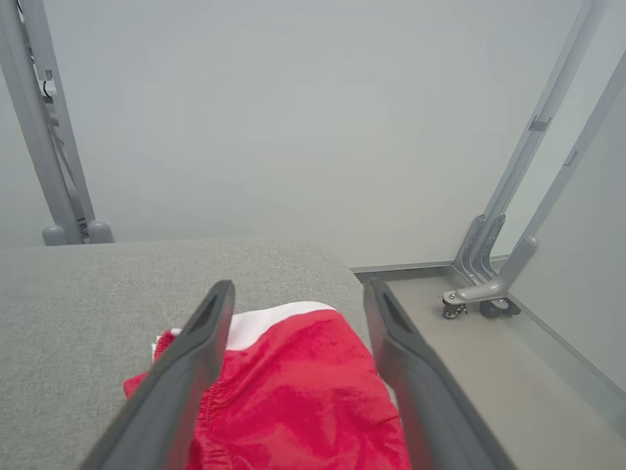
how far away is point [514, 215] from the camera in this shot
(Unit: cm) 91.4cm or so.
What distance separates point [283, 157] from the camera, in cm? About 65.9cm from the camera.
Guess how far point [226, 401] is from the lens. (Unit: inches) Point [226, 401] sits about 6.8in away.
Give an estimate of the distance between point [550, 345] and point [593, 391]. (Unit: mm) 128mm or so.
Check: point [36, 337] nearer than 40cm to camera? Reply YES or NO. YES.
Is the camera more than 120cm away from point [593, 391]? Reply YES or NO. NO.
